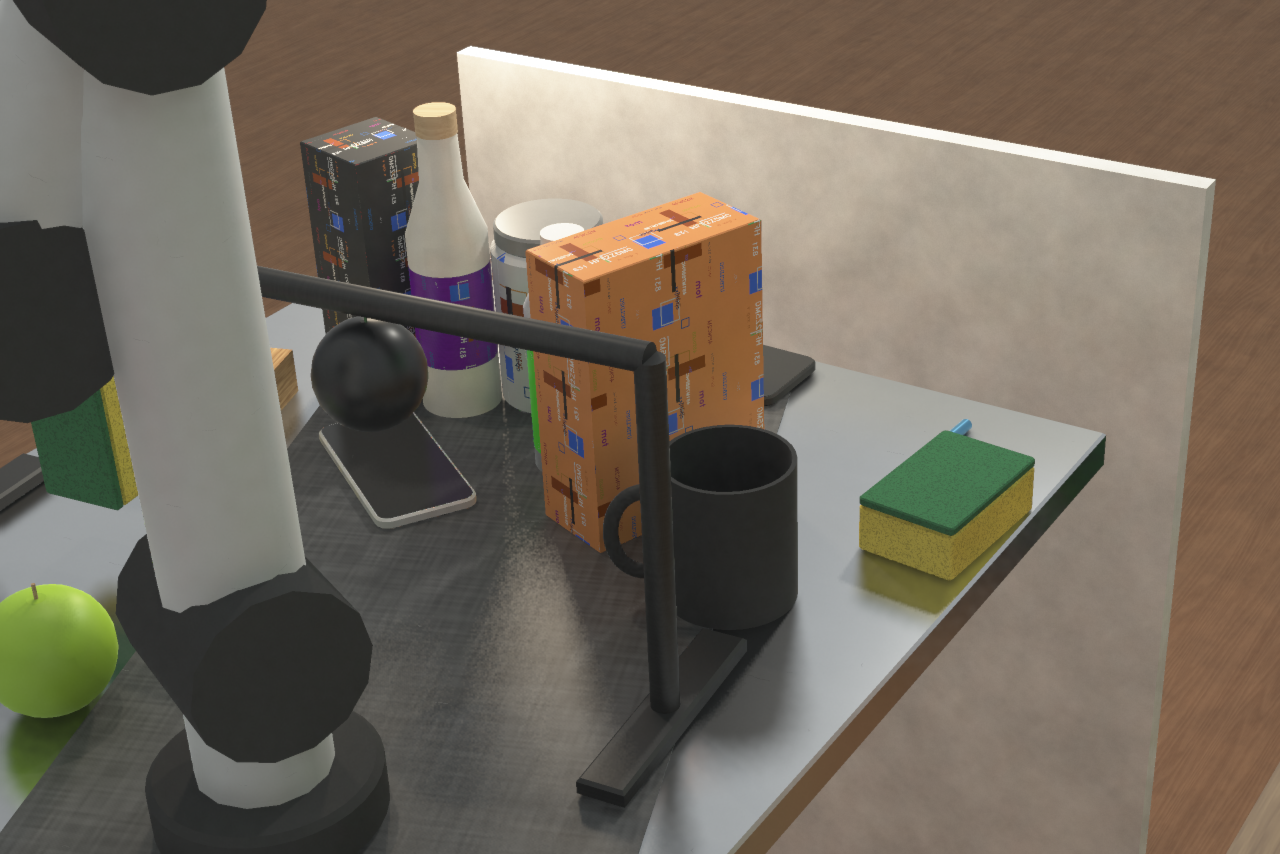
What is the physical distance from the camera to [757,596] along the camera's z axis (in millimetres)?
1227

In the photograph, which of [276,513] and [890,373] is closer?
[276,513]

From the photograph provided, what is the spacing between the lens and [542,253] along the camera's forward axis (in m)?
1.26

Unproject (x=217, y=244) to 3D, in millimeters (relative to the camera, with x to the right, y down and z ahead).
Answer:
(-192, -83, 906)

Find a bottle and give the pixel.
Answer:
(450, 269)

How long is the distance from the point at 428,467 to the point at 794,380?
289mm

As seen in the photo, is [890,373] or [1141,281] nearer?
[1141,281]

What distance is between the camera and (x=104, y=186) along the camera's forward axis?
88.2 centimetres

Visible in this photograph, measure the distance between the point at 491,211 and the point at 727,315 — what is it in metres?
0.61

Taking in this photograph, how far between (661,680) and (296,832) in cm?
22.4

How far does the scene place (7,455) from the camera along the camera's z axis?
3.17 metres

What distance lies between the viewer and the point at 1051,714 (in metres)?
1.76

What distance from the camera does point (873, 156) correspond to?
63.34 inches

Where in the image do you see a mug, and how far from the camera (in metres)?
(726,530), 1.200 metres

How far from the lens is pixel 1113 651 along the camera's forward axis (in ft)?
5.54

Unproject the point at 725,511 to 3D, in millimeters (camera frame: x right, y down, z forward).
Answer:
(51, 51, 1194)

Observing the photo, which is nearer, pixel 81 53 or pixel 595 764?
pixel 81 53

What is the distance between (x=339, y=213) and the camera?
145.9cm

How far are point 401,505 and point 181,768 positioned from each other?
0.32 m
